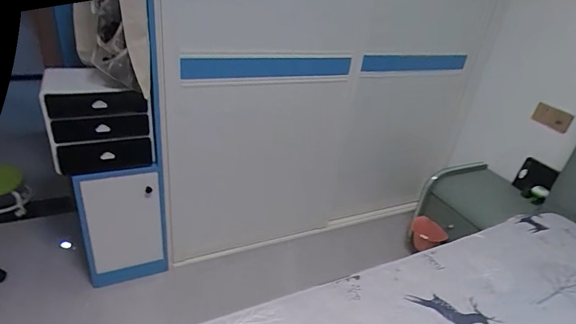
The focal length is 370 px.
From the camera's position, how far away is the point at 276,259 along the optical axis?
75.85 inches

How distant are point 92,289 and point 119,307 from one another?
0.531 ft

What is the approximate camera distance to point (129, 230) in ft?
5.518

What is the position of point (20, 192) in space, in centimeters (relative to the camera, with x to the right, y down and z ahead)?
(-160.5, 18.1, 223.8)

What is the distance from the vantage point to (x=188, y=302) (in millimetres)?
1826

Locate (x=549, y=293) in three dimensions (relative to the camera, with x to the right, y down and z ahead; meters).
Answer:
(0.781, 0.394, 1.115)

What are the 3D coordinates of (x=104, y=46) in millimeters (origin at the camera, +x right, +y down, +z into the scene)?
(-699, -442, 1421)

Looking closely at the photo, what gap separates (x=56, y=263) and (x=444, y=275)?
5.918 ft

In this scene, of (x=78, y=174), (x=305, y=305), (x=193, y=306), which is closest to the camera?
(x=305, y=305)

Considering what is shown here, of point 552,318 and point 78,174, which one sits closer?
point 552,318

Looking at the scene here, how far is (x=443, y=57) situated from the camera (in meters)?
1.729

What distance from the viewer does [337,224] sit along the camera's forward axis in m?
2.105

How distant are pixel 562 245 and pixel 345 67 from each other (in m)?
1.045

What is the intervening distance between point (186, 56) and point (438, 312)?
1.448 metres

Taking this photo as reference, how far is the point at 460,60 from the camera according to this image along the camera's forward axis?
1745 mm

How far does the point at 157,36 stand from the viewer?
1415 millimetres

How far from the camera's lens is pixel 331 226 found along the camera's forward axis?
212.3 centimetres

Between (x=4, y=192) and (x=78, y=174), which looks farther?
(x=4, y=192)

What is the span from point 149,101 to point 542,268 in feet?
4.961

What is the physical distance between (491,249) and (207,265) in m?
1.274

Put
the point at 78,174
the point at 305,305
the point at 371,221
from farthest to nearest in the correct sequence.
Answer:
the point at 371,221, the point at 78,174, the point at 305,305

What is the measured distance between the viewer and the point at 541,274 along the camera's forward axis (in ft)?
3.895

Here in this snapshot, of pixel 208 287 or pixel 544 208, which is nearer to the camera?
pixel 544 208
